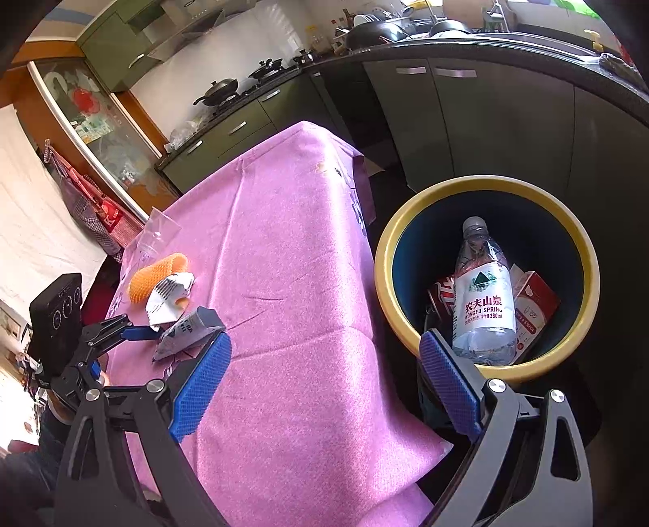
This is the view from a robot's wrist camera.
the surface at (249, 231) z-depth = 30 cm.
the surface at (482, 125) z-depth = 43 cm.
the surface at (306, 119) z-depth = 159 cm.
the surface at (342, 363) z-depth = 15 cm.
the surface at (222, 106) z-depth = 155 cm.
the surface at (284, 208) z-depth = 29 cm.
